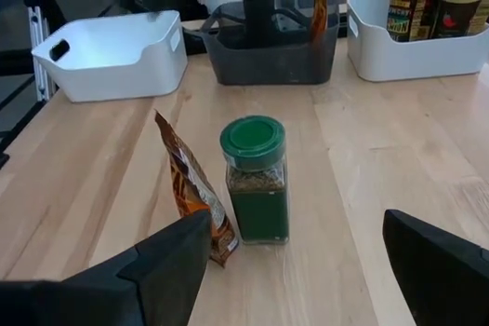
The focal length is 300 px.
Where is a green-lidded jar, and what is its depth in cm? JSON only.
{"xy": [252, 138], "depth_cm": 20.2}
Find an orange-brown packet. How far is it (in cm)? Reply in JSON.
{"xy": [194, 192], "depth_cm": 19.0}
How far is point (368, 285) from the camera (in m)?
0.230
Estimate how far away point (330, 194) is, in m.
0.298
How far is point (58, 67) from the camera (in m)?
0.422
